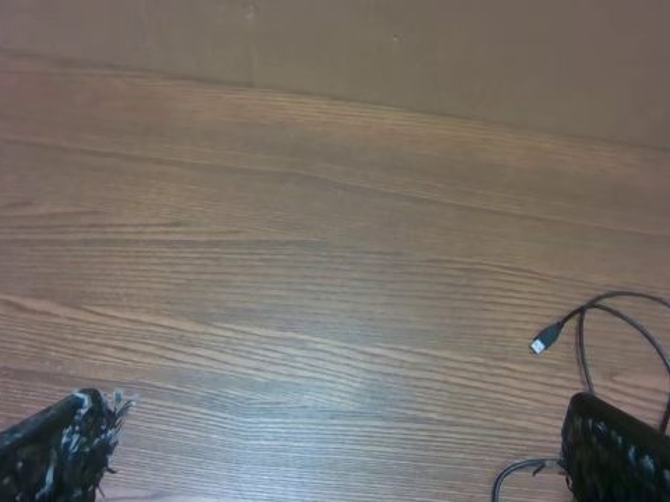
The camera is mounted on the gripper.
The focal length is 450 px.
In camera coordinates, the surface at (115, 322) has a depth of 47.9 centimetres.
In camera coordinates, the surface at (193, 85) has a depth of 67.3 centimetres.
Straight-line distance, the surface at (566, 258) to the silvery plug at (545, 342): 12.9 centimetres.
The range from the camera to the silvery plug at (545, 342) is 50.4 centimetres.
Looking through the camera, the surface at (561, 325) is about 51.5 centimetres away.
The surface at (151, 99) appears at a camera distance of 64.9 centimetres.
